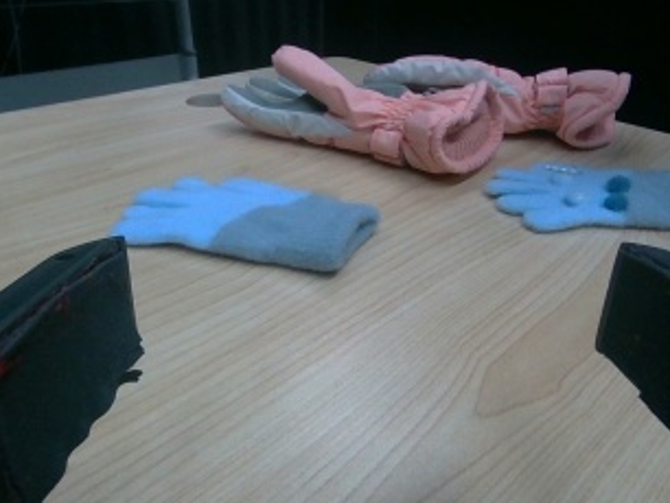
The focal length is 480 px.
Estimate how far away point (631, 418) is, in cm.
15.8
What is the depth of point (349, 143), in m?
0.339
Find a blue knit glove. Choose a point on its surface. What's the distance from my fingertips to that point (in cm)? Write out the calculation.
Where the fingertips would meet: pixel (362, 272), depth ≈ 11.4 cm
Blue knit glove: pixel (252, 226), depth ≈ 24.0 cm
Forward = object depth - fingertip depth = 24.0 - 11.4 = 12.6 cm
Right of the fingertips ≈ -4.4 cm
Down from the fingertips ≈ -1.5 cm
Total distance = √(forward² + right² + down²) = √(12.6² + (-4.4)² + (-1.5)²) = 13.4 cm
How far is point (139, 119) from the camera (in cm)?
42.3
